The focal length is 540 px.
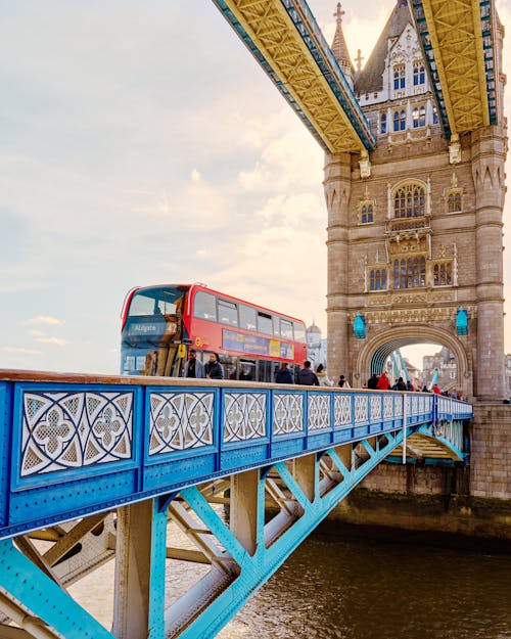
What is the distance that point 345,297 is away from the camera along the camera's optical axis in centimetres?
3338

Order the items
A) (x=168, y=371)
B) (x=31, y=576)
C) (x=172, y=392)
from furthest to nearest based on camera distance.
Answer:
(x=168, y=371) → (x=172, y=392) → (x=31, y=576)

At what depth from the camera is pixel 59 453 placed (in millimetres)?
3342

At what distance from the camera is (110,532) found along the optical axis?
6668mm

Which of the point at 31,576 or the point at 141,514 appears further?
the point at 141,514

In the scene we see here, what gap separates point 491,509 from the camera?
23.6 m

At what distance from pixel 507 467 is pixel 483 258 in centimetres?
1184

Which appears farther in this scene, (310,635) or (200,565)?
(200,565)

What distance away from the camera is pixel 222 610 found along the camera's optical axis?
5293 mm

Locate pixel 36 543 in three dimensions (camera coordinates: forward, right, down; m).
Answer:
(20.66, -8.44, 8.62)

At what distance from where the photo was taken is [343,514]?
2480 cm

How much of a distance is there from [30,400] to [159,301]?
11498 millimetres

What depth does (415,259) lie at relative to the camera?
3238 centimetres

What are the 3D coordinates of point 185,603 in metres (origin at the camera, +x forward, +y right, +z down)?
(5.16, -0.67, 2.73)

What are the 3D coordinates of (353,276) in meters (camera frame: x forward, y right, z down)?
(33.53, 6.10, -2.68)

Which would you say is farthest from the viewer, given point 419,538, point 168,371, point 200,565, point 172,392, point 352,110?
point 352,110

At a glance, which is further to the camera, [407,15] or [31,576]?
[407,15]

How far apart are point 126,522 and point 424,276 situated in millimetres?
30065

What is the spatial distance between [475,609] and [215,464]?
15.0 meters

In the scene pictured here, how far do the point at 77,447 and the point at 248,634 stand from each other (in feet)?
44.7

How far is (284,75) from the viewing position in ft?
90.1

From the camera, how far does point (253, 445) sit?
20.0 feet

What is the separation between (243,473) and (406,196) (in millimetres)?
29571
